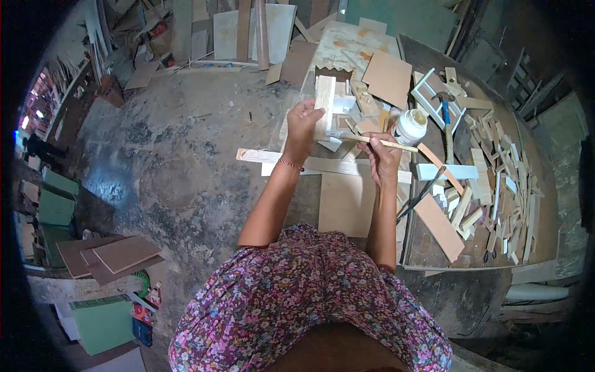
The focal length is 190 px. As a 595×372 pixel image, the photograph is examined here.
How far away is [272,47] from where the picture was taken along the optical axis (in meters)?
1.683

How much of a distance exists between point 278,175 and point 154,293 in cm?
210.1

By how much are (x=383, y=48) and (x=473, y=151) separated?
72.1 centimetres

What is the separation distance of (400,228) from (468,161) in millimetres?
430

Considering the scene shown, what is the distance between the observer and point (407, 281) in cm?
125.5

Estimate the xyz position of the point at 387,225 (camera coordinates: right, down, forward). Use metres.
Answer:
(0.172, 0.084, 0.359)

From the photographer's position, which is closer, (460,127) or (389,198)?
(389,198)

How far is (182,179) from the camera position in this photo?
4.922 ft

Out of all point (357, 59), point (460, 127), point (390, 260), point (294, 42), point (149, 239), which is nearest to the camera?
point (390, 260)

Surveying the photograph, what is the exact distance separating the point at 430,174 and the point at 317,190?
0.365 metres

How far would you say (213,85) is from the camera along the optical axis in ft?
5.898

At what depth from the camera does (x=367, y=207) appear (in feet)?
1.701

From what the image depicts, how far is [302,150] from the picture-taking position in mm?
318

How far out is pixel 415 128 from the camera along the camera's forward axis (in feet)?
1.542

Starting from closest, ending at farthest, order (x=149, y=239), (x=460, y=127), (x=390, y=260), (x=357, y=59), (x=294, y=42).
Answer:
(x=390, y=260)
(x=460, y=127)
(x=357, y=59)
(x=149, y=239)
(x=294, y=42)

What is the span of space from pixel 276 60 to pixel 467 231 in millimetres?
2192

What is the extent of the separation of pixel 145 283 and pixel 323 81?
2.203 metres

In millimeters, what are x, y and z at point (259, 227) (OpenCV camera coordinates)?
(-78, 75, 322)

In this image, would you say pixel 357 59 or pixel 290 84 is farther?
pixel 290 84

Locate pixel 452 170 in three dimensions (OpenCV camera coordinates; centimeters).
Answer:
(50.7, -4.7, 50.6)

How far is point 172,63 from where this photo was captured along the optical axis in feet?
6.658

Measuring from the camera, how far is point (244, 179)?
146.8 cm

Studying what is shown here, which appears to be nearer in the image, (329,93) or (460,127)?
(329,93)
